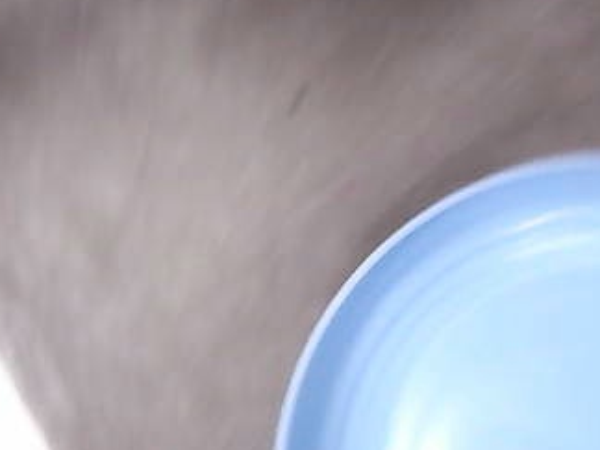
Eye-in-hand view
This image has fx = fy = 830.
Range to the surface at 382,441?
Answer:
0.270 m
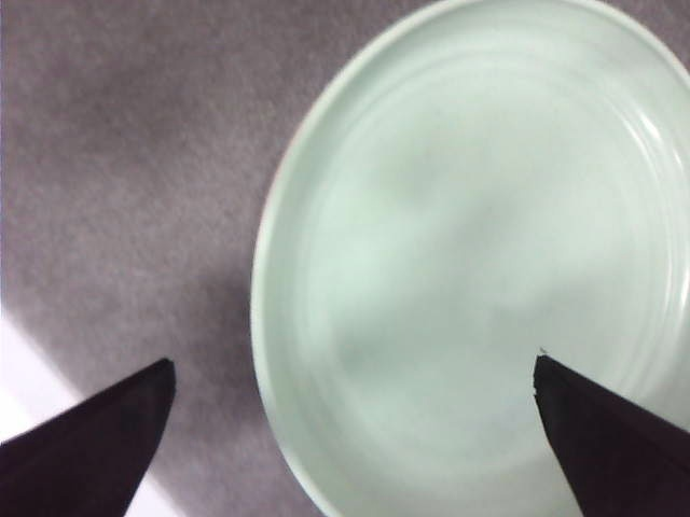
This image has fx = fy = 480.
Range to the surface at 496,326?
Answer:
0.207 m
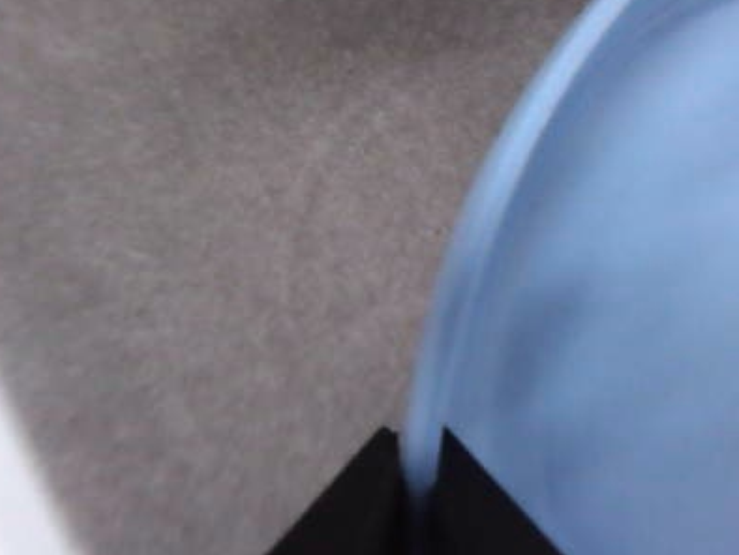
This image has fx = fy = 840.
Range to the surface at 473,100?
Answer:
0.227 m
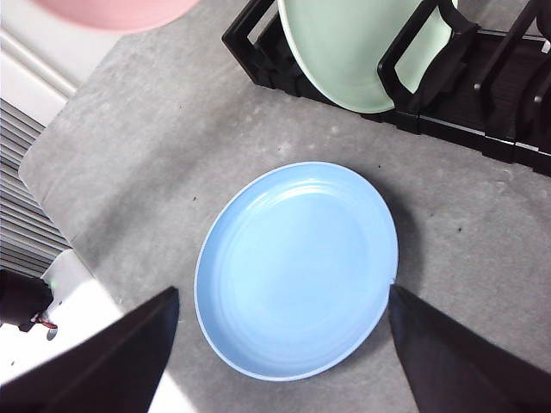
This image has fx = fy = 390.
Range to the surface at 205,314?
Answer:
0.359 m
